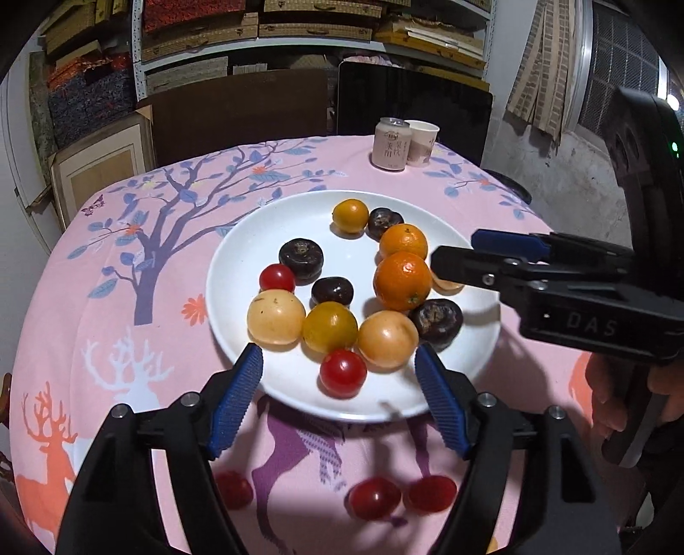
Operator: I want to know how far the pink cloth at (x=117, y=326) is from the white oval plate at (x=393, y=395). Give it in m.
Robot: 0.26 meters.
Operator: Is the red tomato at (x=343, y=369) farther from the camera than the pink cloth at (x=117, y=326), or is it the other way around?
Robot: The pink cloth.
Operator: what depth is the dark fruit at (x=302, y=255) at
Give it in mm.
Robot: 229 millimeters.
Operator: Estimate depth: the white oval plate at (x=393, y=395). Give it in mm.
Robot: 166 millimeters.
